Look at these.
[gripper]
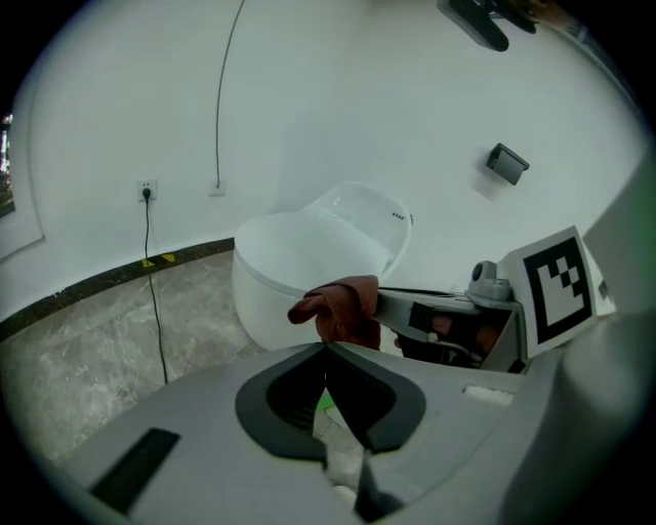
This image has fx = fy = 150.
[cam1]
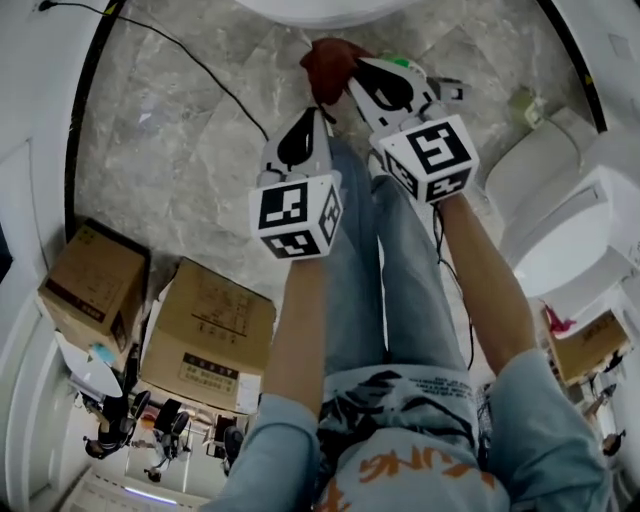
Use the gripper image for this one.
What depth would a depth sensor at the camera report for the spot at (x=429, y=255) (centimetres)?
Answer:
78.1 cm.
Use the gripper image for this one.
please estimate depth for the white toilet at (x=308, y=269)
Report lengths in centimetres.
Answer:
29.9 cm.
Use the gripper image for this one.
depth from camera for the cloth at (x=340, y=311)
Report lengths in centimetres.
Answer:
12.1 cm.
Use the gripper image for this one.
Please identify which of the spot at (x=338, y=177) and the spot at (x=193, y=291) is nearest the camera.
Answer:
The spot at (x=193, y=291).
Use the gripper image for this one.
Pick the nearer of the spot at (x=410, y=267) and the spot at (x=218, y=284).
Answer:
The spot at (x=218, y=284).
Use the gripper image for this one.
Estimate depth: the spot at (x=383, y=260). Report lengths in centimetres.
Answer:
45.3 cm.
